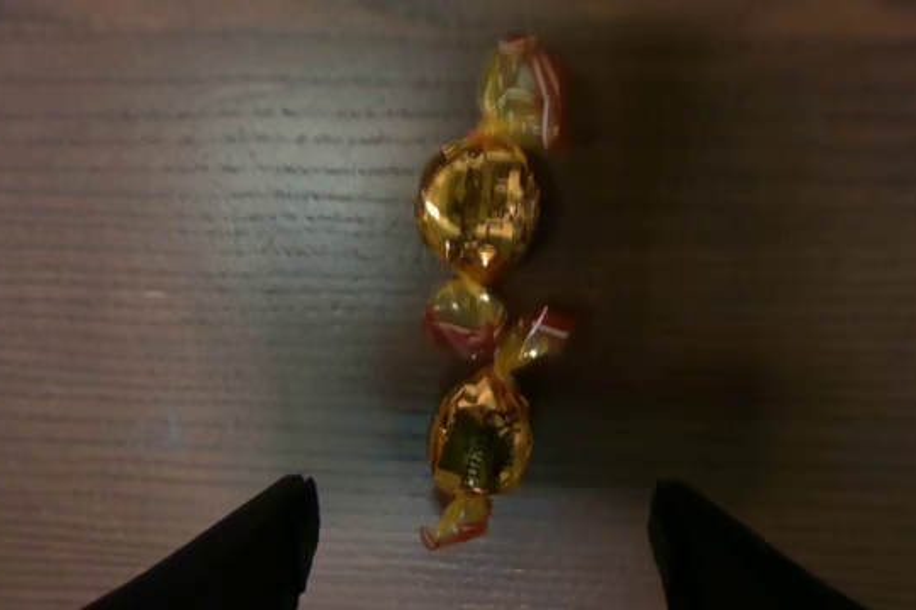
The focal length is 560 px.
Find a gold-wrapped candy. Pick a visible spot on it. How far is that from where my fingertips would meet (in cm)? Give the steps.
Where the fingertips would meet: pixel (492, 480), depth ≈ 9.9 cm
Gold-wrapped candy: pixel (480, 429), depth ≈ 11.1 cm
Forward = object depth - fingertip depth = 11.1 - 9.9 = 1.2 cm
Right of the fingertips ≈ -0.2 cm
Down from the fingertips ≈ -0.7 cm
Total distance = √(forward² + right² + down²) = √(1.2² + (-0.2)² + (-0.7)²) = 1.4 cm
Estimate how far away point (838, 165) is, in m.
0.108
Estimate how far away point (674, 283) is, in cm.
11.4
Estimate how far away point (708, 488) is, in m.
0.125
